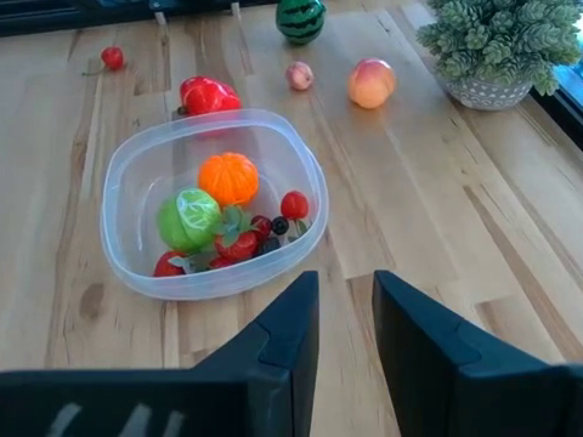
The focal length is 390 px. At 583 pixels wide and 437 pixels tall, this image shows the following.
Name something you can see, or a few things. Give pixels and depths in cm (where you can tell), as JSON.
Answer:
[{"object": "clear tupperware", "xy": [113, 231]}, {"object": "red pepper", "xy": [207, 95], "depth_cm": 39.5}, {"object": "small red berry", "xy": [113, 56], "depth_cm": 50.2}, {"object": "small pink fruit", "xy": [300, 75], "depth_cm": 45.4}]

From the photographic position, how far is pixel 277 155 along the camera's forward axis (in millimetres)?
385

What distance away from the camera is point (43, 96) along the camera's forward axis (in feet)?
1.586

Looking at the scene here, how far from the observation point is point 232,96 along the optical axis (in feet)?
1.345

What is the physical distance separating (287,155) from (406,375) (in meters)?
0.311

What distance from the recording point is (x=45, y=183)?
0.395 meters

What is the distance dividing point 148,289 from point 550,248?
0.324 metres

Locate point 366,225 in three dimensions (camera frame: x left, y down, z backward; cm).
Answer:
(-6.6, 0.6, -34.7)

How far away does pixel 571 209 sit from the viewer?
34.6cm

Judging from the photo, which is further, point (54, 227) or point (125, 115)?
point (125, 115)

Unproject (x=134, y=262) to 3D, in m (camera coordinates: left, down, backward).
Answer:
(0.128, 0.036, -0.330)

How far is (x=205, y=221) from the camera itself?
300mm

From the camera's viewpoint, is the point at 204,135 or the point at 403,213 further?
the point at 204,135

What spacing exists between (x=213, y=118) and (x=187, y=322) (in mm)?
188

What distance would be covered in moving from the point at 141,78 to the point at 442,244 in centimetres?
40.6

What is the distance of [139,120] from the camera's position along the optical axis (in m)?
0.448

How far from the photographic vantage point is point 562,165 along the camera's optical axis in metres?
0.379

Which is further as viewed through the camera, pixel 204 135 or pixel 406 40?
pixel 406 40
